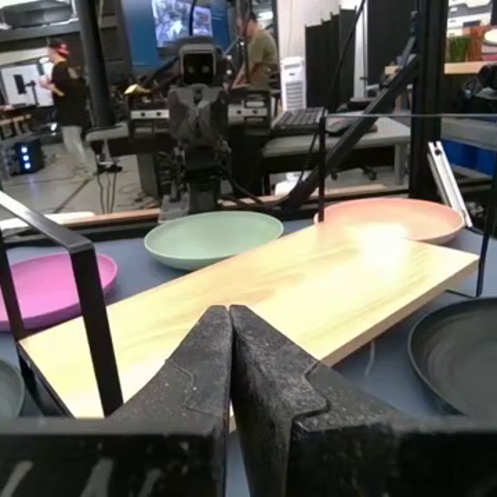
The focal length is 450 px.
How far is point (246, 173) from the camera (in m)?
1.158
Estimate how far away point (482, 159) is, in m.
2.812
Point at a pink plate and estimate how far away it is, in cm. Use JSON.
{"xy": [374, 218], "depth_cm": 69.3}
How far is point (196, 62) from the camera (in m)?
0.573
